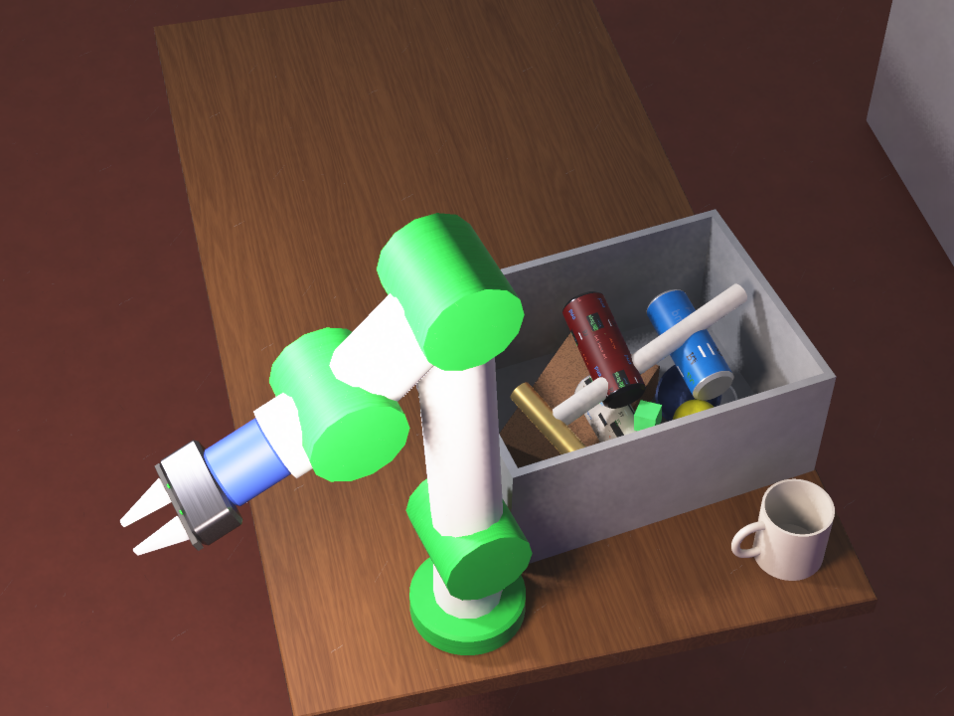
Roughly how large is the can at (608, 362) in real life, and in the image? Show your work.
Physical span ≈ 14.1 cm
Edge pixels: (578, 294), (628, 404)
Span in the image = √((628 − 578)² + (404 − 294)²) = 121 px
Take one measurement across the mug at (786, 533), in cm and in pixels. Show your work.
Physical span ≈ 11.4 cm
Edge pixels: (766, 571), (814, 484)
Span in the image = √((814 − 766)² + (571 − 484)²) = 99 px
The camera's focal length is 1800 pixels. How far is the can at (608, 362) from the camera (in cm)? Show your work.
Depth = focal length × physical span ÷ span in the image = 1800 × 14.1 ÷ 121 = 209.8 cm
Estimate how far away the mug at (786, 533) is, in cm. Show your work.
Depth = focal length × physical span ÷ span in the image = 1800 × 11.4 ÷ 99 = 207.3 cm
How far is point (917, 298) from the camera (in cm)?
339.4
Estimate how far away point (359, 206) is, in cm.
248.6
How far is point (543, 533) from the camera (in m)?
2.049
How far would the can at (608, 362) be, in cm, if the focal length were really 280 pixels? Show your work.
Depth = focal length × physical span ÷ span in the image = 280 × 14.1 ÷ 121 = 32.6 cm
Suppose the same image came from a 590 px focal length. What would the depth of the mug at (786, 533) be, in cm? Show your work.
Depth = focal length × physical span ÷ span in the image = 590 × 11.4 ÷ 99 = 67.9 cm
